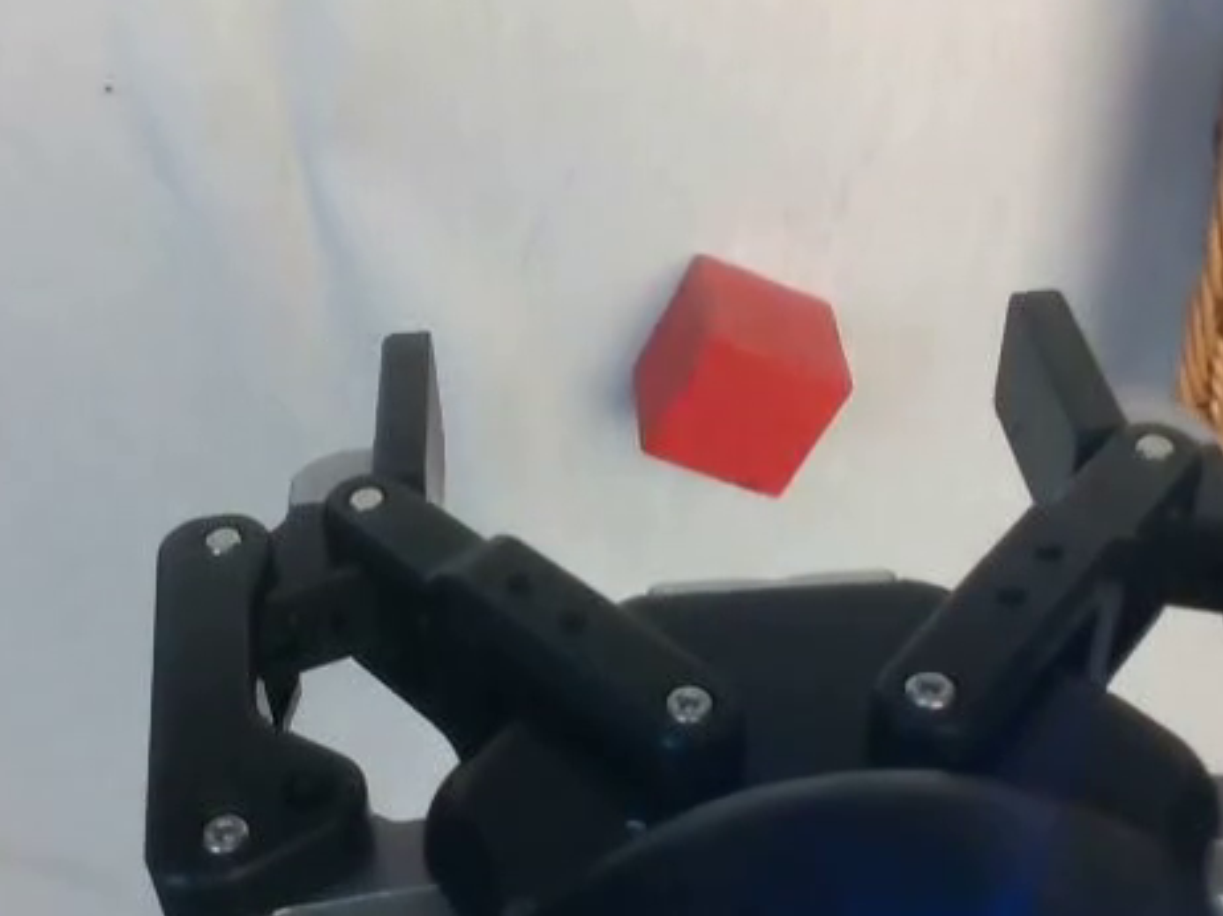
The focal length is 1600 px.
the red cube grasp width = 7 cm
